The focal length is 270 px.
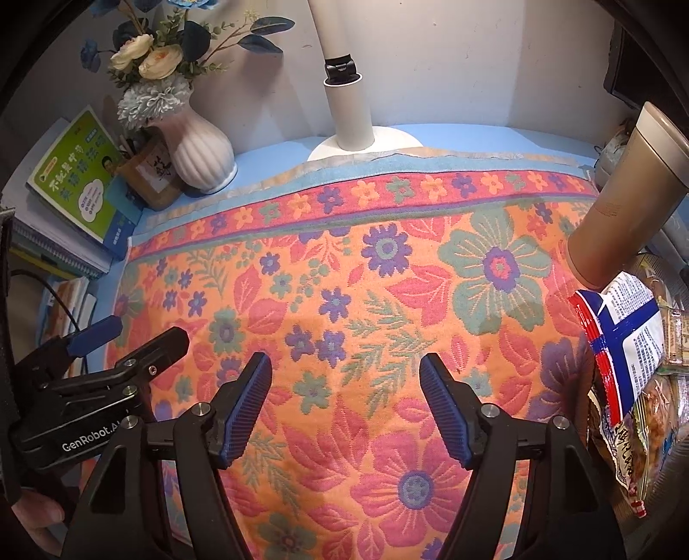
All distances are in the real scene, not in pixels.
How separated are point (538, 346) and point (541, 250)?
0.334 feet

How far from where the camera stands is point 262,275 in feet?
0.886

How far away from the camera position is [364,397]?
202mm

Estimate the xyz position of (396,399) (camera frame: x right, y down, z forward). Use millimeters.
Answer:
(44, 90, 197)

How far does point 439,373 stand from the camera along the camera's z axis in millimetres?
98

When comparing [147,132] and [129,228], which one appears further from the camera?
[129,228]

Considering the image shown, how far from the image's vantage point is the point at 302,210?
286 mm

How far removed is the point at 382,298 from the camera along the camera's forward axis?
234 mm

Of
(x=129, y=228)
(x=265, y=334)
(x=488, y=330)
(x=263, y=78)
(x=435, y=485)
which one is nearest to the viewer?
(x=435, y=485)

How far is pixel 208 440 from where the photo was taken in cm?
6.4

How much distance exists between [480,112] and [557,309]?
318mm

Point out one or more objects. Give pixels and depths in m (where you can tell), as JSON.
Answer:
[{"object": "floral cloth", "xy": [387, 302], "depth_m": 0.232}, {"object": "tan tumbler", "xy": [620, 202]}]

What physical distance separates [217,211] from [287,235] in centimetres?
12.1

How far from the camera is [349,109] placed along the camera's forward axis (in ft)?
0.848

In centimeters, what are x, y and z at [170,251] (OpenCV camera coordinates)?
(-24.1, -5.0, 31.5)

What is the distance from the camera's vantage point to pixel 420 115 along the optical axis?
331mm

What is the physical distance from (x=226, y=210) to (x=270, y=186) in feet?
0.221

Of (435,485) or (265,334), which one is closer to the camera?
(435,485)
